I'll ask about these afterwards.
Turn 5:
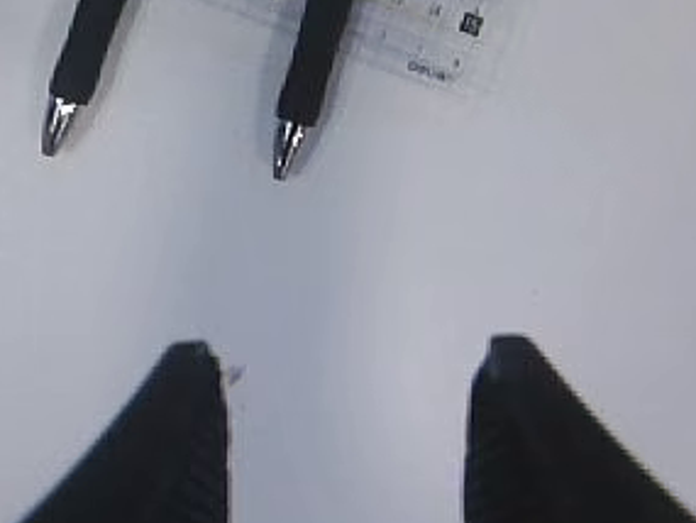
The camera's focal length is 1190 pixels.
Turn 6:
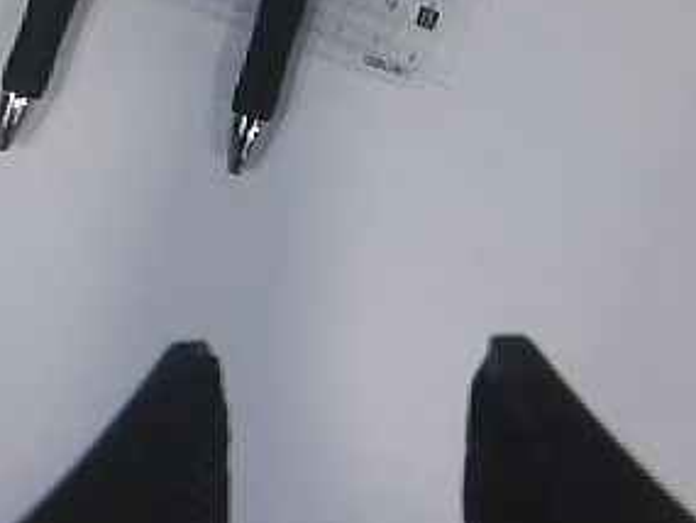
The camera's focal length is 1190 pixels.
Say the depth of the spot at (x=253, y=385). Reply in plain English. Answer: It's about 33.4 centimetres away.
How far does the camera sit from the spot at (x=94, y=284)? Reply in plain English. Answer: Looks like 32.6 centimetres.
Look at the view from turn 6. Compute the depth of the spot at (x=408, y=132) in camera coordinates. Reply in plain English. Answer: The depth is 31.8 centimetres.
